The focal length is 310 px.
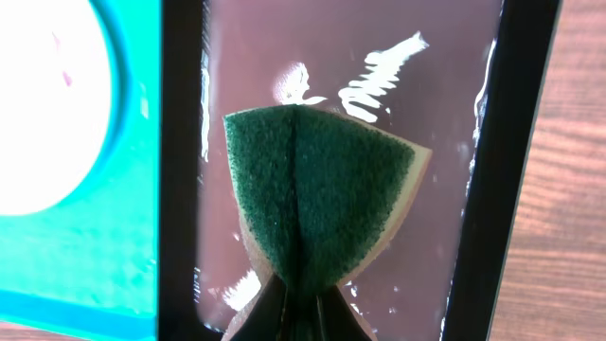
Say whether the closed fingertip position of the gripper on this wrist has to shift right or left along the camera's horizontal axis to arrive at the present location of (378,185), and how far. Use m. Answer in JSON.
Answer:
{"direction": "right", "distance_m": 0.021}

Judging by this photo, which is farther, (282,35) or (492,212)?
(282,35)

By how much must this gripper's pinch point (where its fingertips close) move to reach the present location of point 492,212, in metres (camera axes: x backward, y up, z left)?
(-0.072, 0.011, -0.106)

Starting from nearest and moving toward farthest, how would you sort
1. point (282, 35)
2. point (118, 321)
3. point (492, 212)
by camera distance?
point (492, 212), point (282, 35), point (118, 321)

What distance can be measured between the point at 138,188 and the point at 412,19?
21.2 cm

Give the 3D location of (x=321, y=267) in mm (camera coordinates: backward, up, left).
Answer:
(-78, -25, -5)

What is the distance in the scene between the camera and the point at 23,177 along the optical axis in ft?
0.755

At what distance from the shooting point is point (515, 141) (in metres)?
0.153

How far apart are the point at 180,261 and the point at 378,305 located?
0.448 ft

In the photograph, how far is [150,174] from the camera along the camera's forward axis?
8.60 inches

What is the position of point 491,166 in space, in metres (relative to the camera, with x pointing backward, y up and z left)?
(-0.171, 0.002, -0.107)

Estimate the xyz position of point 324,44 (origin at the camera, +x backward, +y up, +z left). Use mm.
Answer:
(-186, 75, -15)

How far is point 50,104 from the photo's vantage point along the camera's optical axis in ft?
0.716

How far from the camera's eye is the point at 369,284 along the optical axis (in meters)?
0.205

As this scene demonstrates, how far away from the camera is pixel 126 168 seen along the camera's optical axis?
22.1 cm

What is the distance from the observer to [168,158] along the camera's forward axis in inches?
7.12

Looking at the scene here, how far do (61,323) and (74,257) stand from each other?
0.053 m

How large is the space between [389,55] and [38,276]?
0.316 m

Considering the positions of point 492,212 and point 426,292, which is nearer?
point 492,212

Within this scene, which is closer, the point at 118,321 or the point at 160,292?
the point at 160,292

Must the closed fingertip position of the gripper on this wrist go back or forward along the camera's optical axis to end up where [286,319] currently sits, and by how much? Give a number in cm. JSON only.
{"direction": "back", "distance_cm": 2.4}

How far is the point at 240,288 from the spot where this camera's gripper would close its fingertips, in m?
0.143

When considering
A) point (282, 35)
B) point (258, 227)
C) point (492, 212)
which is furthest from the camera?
point (282, 35)

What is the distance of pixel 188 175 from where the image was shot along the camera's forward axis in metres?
0.200

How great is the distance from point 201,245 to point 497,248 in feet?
0.606

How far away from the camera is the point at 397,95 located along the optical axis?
0.184m

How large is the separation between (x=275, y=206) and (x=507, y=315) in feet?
0.660
